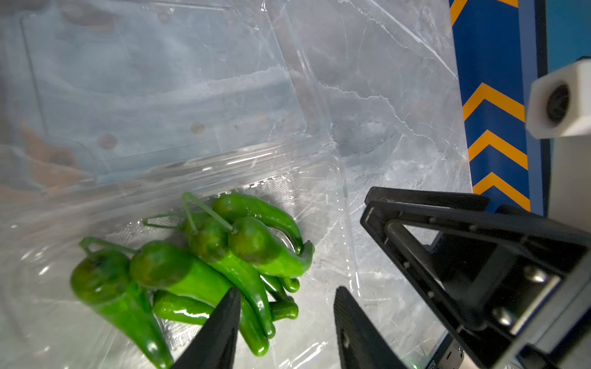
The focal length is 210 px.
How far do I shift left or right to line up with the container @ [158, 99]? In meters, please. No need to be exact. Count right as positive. -0.09
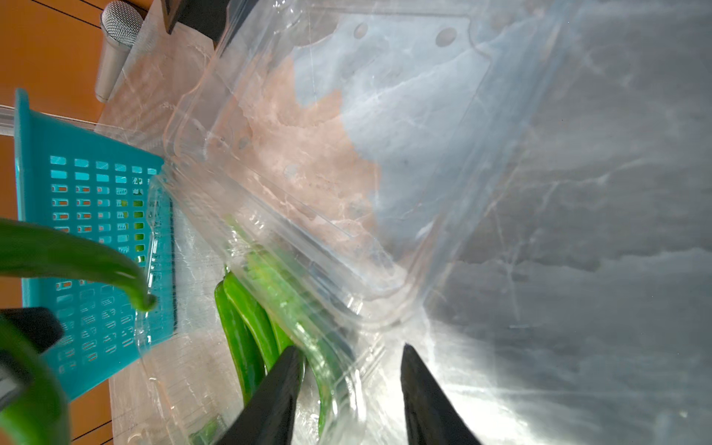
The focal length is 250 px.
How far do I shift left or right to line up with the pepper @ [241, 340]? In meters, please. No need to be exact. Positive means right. -0.07
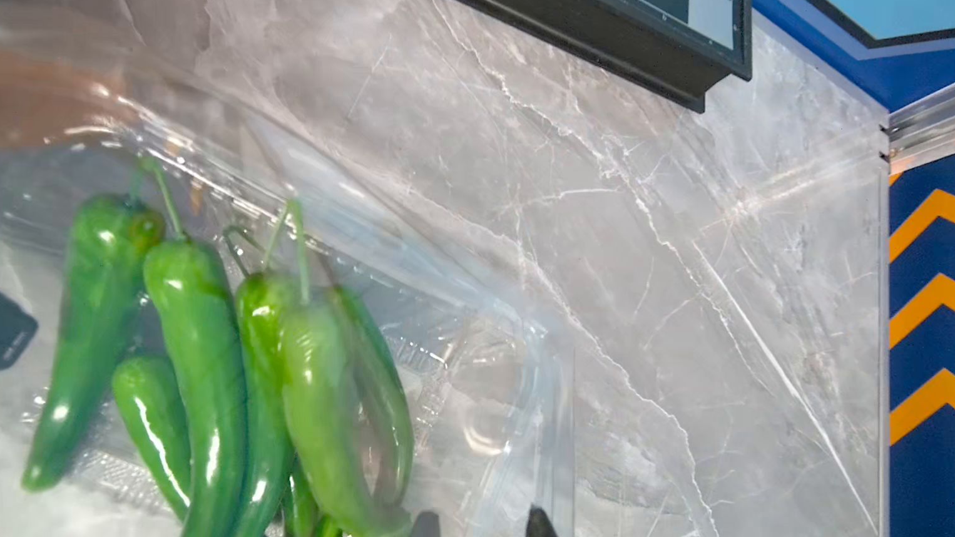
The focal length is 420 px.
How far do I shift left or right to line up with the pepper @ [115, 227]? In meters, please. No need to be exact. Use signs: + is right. -0.11
